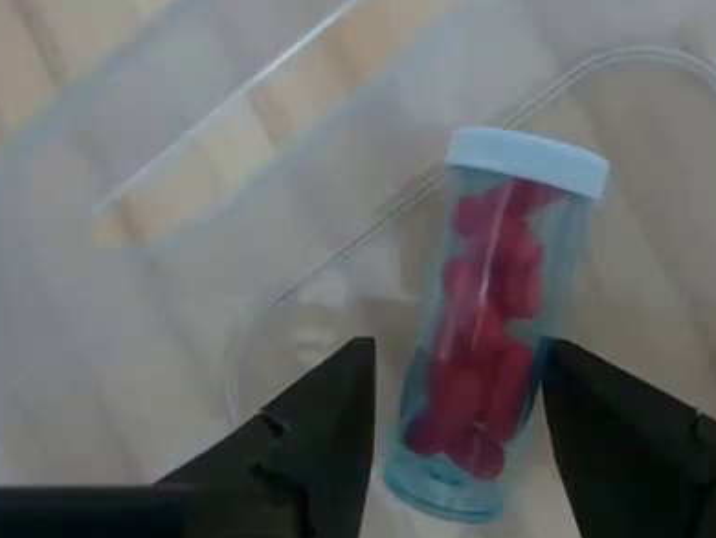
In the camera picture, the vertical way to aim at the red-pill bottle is up.
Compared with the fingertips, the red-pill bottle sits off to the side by 3 mm right.
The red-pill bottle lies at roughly 98 mm from the camera.
